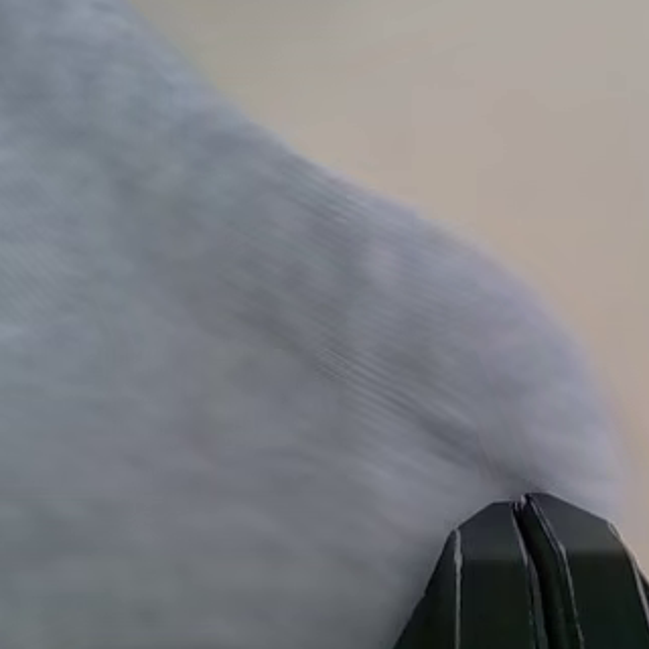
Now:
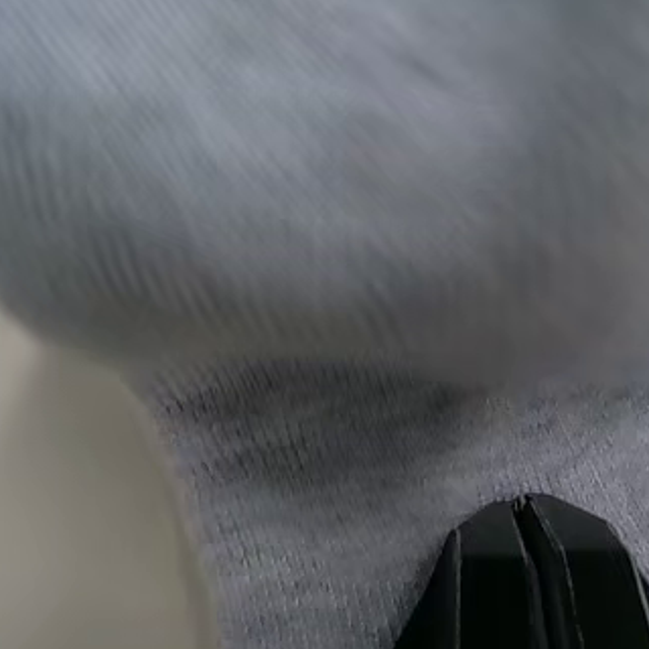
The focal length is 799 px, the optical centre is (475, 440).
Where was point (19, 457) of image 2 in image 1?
out of view
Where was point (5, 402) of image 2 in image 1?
out of view
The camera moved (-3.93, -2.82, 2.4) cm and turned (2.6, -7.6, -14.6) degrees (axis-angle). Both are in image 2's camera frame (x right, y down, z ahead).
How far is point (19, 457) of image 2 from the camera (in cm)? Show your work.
In image 1: out of view, so can't triangulate
Estimated depth ≈ 10.0 cm
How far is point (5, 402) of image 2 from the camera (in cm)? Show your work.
In image 1: out of view, so can't triangulate
Estimated depth ≈ 10.2 cm
